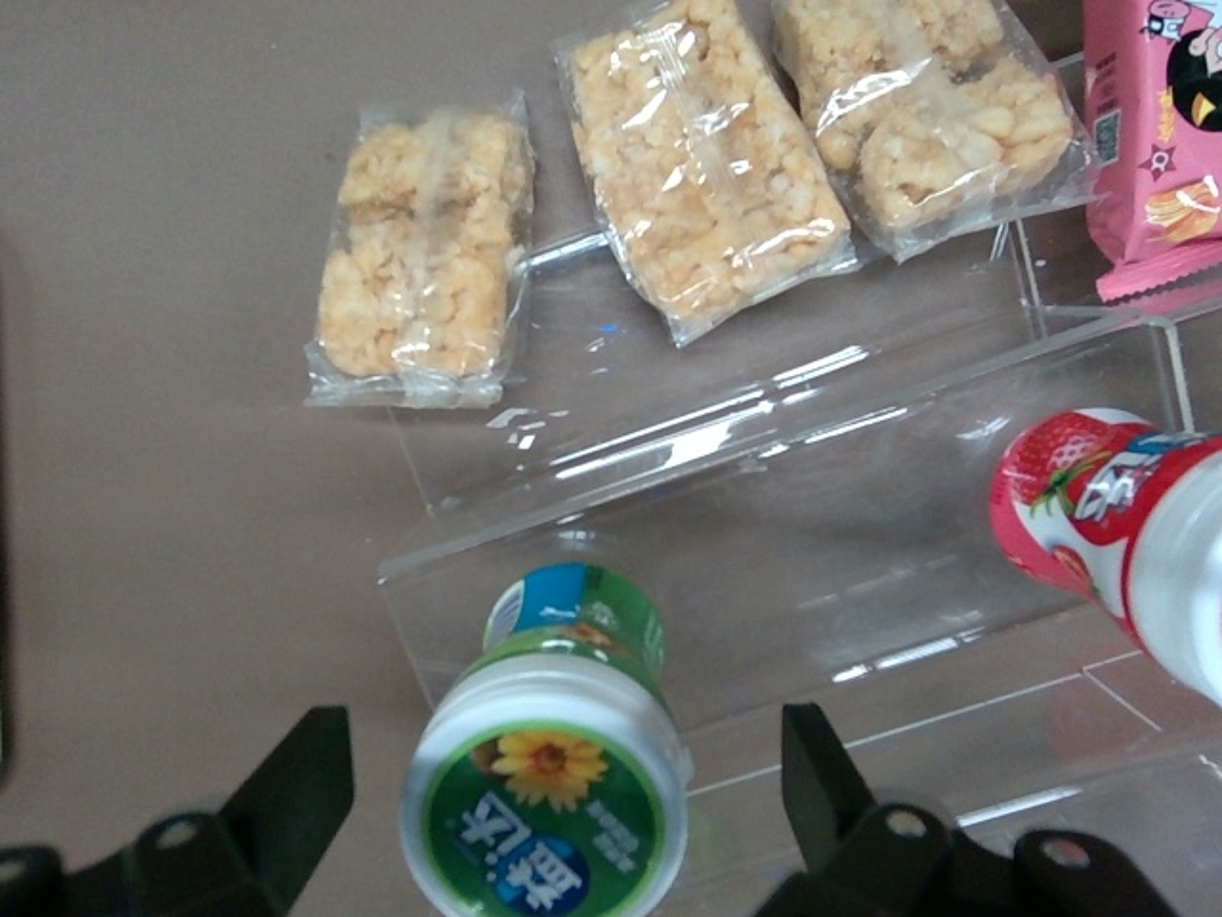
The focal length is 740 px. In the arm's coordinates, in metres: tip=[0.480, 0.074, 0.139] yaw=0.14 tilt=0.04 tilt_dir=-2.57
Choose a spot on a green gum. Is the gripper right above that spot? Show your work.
Green gum: at (550, 772)
Spot straight below the gripper: (573, 712)
Gap right in the image ~ -0.002 m
Gap up in the image ~ -0.002 m
Image right, in the arm's axes = (cos(yaw), sin(yaw)) = (cos(0.14), sin(0.14)) = (0.990, 0.140)
Image up, in the arm's axes = (-sin(yaw), cos(yaw)) = (-0.140, 0.990)
Move = gap right * image right + gap up * image up = -0.002 * (0.990, 0.140) + (-0.002) * (-0.140, 0.990) = (-0.002, -0.002) m
New position = tip + move = (0.480, 0.074) + (-0.002, -0.002) = (0.478, 0.072) m
Length of the move = sqrt((-0.002)**2 + (-0.002)**2) = 0.003 m
Lined up (within 0.02 m)? 0.003 < 0.02, so yes
